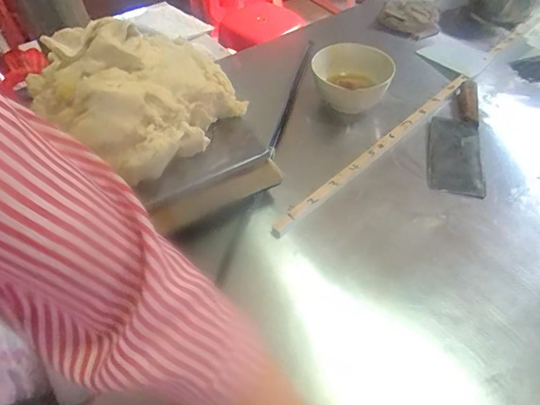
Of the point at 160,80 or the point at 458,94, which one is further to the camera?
the point at 458,94

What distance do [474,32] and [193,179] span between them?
2.719 ft

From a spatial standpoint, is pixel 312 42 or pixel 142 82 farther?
pixel 312 42

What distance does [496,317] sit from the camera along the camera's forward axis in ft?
1.574

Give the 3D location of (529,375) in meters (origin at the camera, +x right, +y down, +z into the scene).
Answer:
(0.295, 0.197, 0.435)

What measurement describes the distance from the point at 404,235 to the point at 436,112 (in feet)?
0.916

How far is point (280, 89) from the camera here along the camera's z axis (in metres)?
0.985

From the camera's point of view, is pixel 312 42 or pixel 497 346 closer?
pixel 497 346

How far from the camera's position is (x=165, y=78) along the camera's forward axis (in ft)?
1.631

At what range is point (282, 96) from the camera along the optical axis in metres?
0.990

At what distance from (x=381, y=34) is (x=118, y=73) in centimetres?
68.7

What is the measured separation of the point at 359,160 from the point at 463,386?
353mm

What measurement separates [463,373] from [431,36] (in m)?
0.720

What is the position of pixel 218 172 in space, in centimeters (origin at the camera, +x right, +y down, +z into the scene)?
(-6.5, -3.8, 51.3)

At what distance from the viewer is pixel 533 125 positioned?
80.6cm

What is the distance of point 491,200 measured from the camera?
0.598 meters

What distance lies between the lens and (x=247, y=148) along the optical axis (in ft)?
1.826

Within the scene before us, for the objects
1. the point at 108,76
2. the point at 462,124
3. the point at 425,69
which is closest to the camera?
the point at 108,76

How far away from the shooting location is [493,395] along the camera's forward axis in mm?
431

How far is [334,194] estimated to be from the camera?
0.618 meters

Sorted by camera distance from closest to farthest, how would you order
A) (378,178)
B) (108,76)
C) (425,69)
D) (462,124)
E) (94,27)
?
(108,76) < (94,27) < (378,178) < (462,124) < (425,69)

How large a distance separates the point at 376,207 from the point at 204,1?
2277mm

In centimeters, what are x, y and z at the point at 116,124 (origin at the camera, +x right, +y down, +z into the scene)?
(-16.5, -8.4, 44.6)
